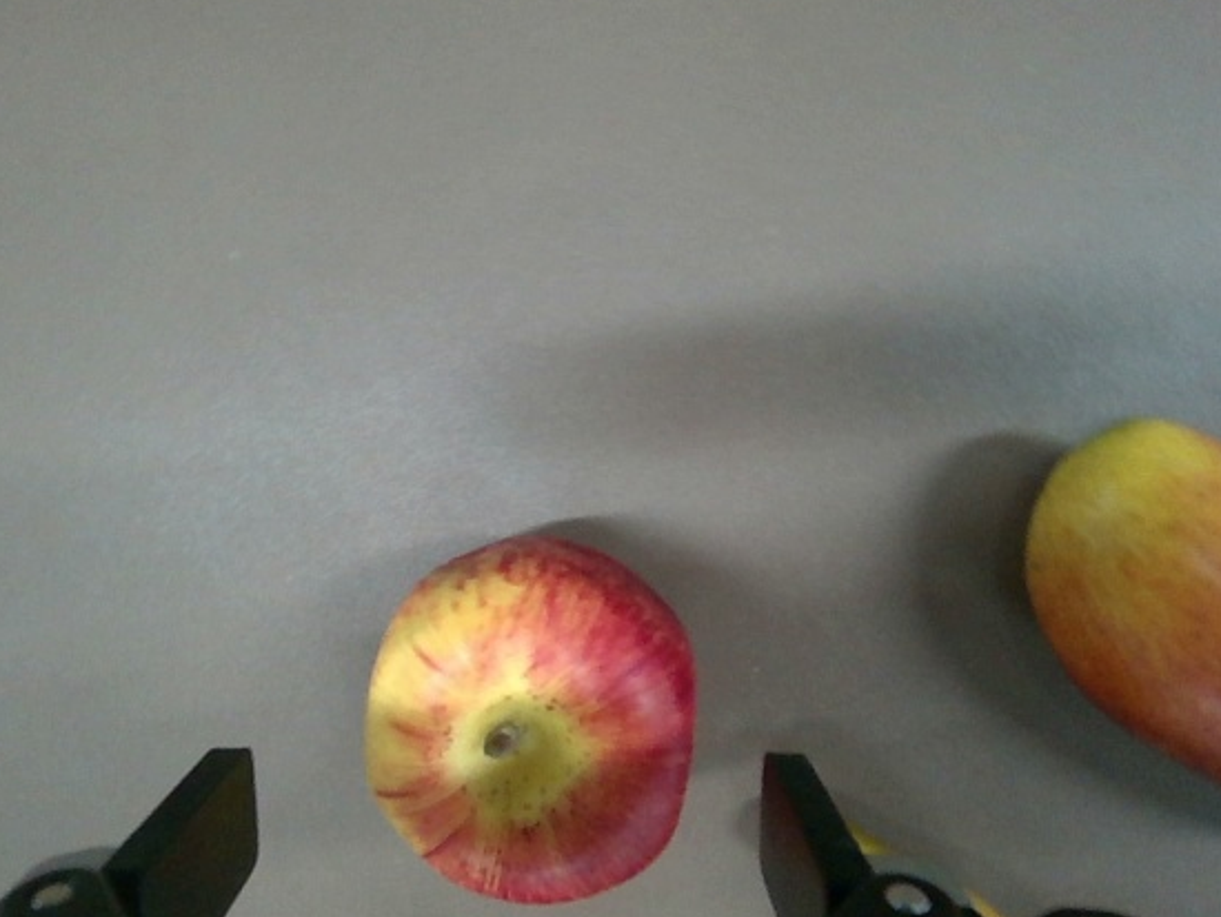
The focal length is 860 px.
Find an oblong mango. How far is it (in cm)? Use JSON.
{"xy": [1153, 598], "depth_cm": 16.2}
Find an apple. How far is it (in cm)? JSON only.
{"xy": [529, 722], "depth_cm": 16.4}
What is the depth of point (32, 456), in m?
0.23
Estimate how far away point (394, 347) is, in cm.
22.1
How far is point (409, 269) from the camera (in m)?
0.22
